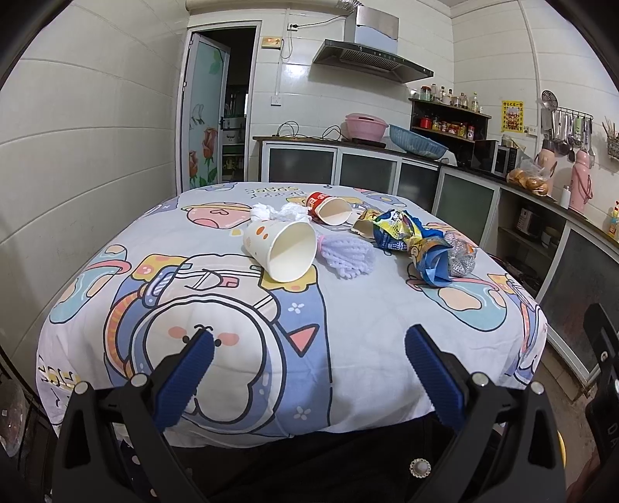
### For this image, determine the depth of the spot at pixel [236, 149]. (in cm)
Looks like 309 cm.

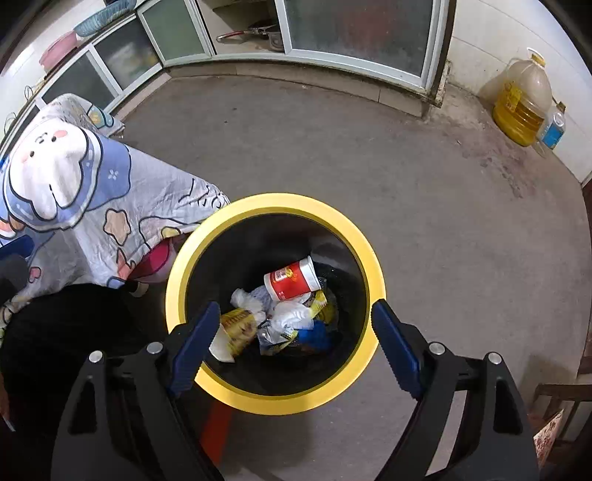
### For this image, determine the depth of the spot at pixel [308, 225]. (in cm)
Looks like 31 cm.

